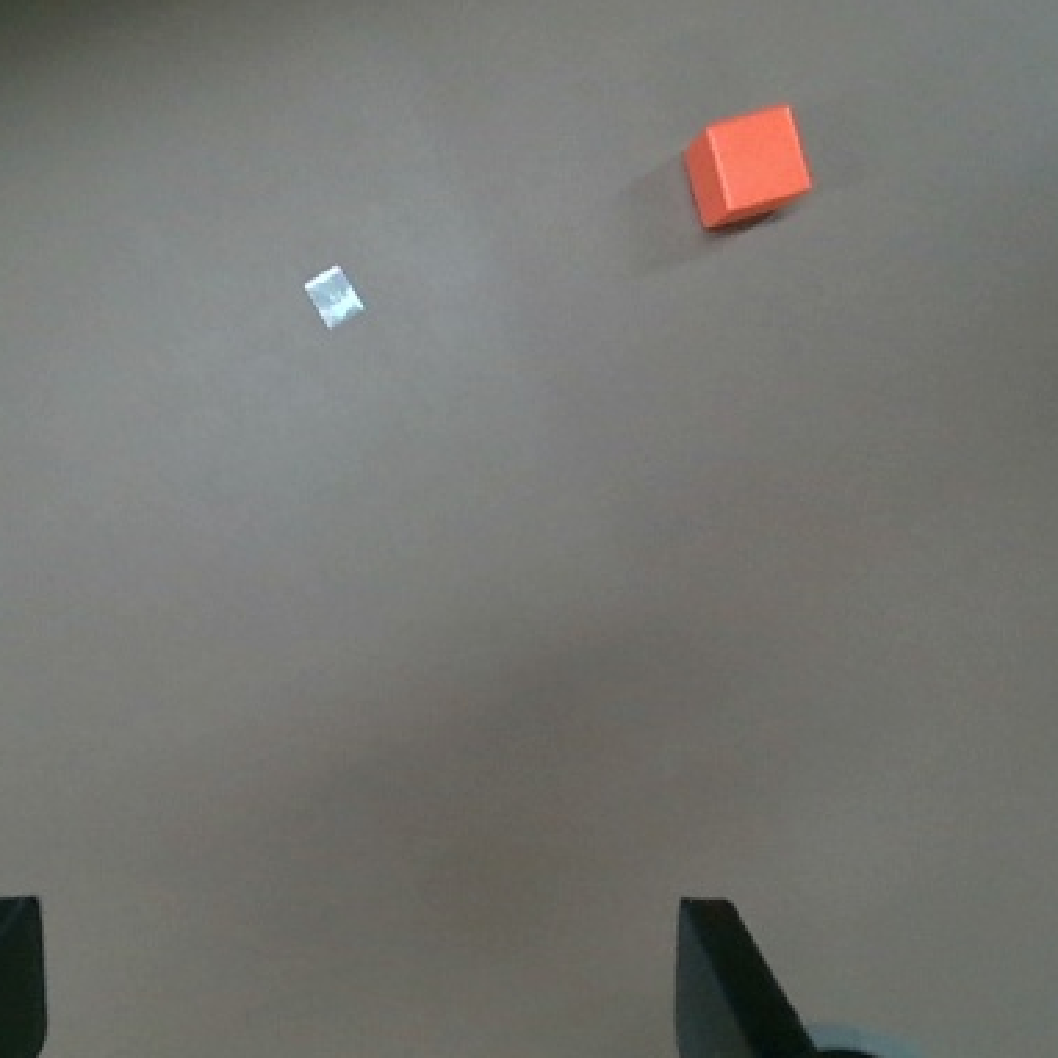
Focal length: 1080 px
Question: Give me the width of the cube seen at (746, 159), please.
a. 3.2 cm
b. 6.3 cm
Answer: b

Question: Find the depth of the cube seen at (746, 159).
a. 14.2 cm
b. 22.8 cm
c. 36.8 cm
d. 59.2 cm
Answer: d

